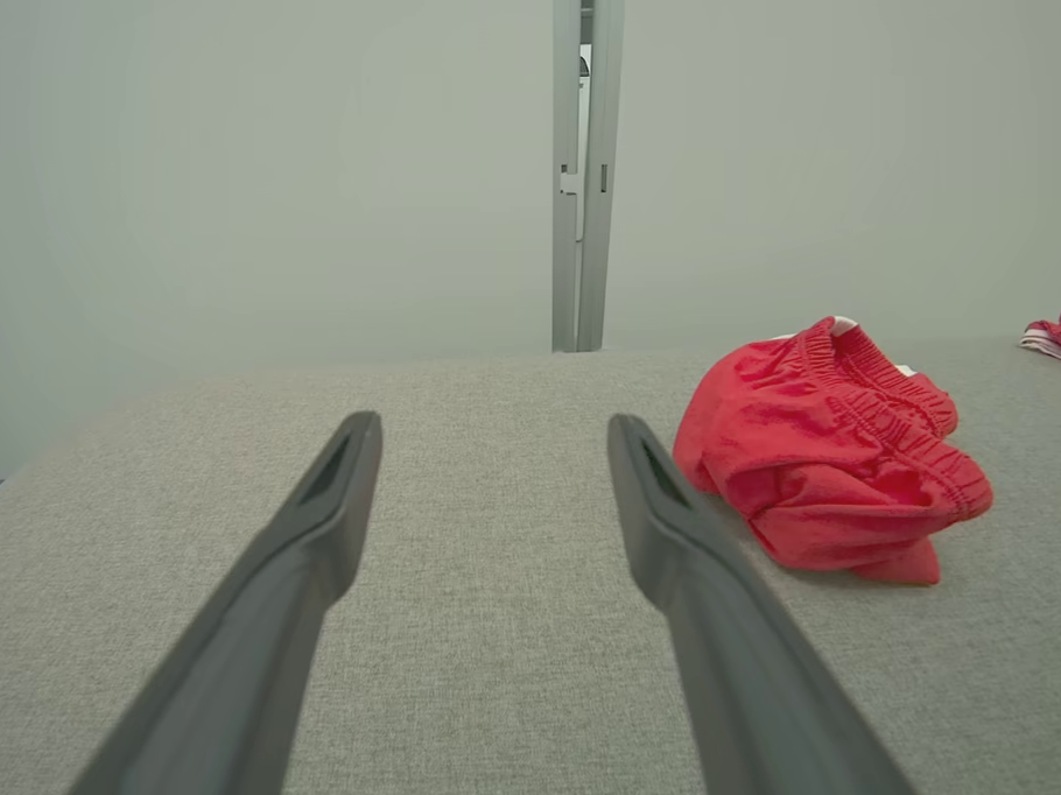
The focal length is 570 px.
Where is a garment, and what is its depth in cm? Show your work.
Location: (810, 435)
Edges: (713, 366), (935, 531)
Size in pixels = √((935 - 713)² + (531 - 366)²) = 277 px
Physical size ≈ 12.9 cm
Distance from the camera = focal length · physical size / size in pixels = 570 · 12.9 / 277 = 26.5 cm
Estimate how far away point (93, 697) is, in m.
0.24
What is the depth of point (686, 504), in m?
0.09
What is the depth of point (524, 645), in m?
0.25
